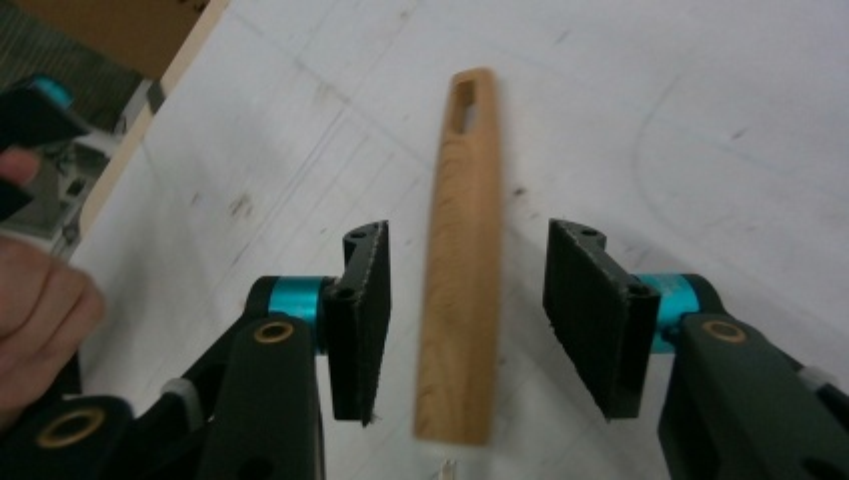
In the real world, how long is the wooden handle? Answer in inches. No need to be exact.
5 inches

